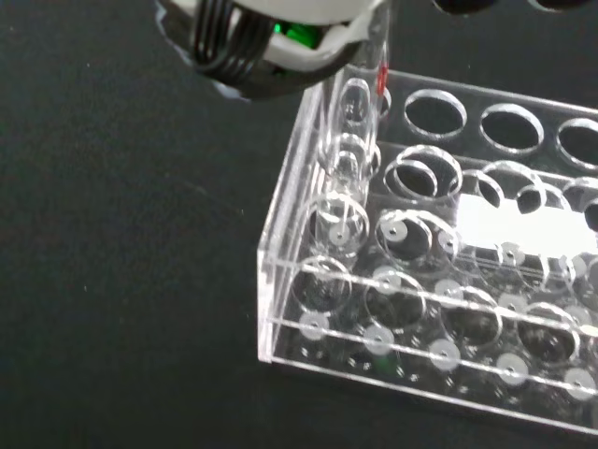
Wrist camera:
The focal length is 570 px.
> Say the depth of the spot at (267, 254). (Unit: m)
0.153 metres
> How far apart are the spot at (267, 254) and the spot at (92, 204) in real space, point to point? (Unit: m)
0.118 metres
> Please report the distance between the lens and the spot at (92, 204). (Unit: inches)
9.4 inches
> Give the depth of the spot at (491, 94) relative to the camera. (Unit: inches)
7.4 inches
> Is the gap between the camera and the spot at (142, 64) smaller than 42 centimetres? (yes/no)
Yes
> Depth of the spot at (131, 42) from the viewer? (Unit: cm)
29.6 centimetres
